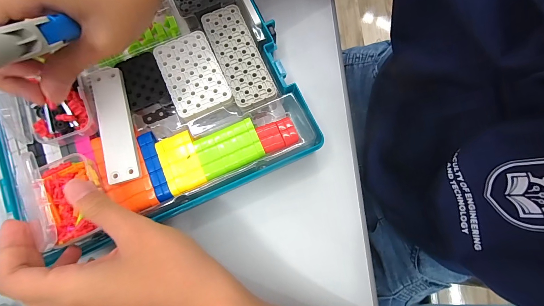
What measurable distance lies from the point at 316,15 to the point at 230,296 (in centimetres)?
29.0

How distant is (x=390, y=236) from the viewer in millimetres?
391

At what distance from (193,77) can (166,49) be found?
0.126 feet

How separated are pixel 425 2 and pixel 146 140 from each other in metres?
0.261

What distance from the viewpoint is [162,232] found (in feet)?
0.565

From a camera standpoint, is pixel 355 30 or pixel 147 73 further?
pixel 355 30

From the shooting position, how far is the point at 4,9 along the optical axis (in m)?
0.138

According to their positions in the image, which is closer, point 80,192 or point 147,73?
point 80,192

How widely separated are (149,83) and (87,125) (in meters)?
0.061

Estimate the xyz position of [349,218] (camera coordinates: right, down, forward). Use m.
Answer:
(0.077, 0.065, 0.265)

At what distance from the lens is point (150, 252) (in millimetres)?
162

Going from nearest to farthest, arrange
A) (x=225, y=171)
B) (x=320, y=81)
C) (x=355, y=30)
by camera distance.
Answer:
(x=225, y=171) < (x=320, y=81) < (x=355, y=30)

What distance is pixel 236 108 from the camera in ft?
0.780

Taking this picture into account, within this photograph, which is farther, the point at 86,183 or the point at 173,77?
the point at 173,77

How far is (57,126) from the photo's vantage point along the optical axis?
0.212m

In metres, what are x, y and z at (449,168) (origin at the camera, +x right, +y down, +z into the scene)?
(0.143, 0.012, 0.214)

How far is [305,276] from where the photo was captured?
0.246 meters

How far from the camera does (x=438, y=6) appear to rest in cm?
20.8

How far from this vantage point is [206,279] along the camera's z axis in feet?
0.536

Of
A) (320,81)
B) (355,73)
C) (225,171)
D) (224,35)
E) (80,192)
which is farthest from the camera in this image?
(355,73)

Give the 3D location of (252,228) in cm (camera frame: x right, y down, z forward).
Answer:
(-1.9, 7.2, 25.5)

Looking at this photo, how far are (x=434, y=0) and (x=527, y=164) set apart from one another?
13.7 cm

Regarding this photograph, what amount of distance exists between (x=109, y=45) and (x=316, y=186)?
0.204 meters
